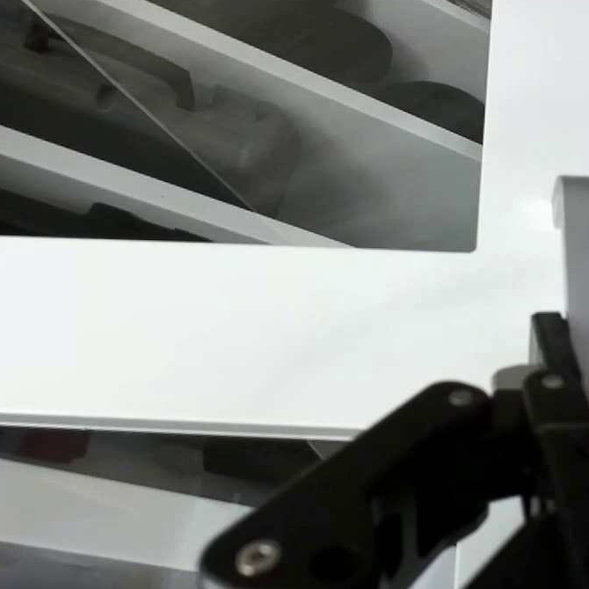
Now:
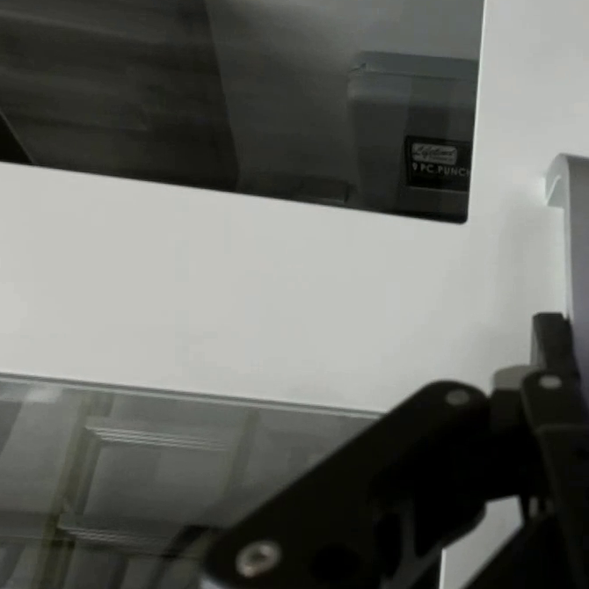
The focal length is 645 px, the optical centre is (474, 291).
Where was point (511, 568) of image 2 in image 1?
on the gripper
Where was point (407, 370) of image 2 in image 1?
hidden
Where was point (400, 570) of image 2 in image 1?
on the gripper
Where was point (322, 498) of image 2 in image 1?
on the gripper
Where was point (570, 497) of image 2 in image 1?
on the gripper
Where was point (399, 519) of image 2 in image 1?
on the gripper
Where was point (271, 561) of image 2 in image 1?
on the gripper
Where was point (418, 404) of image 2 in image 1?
on the gripper
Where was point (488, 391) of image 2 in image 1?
moved
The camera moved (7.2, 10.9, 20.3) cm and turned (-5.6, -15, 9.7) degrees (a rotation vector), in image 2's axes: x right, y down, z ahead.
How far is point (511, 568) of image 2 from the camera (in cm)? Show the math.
Match in image 1: it moves with the camera, so can't triangulate
Estimated depth ≈ 8.4 cm
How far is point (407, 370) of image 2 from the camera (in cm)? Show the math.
Match in image 1: hidden, so can't triangulate
Estimated depth ≈ 18.6 cm
